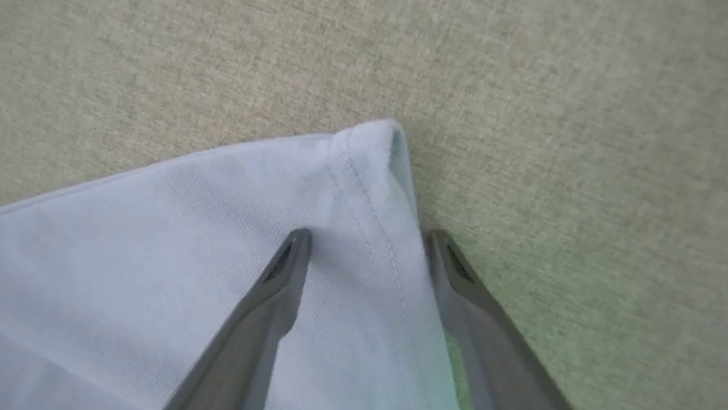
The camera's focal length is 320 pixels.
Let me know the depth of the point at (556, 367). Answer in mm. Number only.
95
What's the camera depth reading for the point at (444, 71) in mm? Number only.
89
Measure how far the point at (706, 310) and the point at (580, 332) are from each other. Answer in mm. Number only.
33
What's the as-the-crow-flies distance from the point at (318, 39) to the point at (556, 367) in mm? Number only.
122
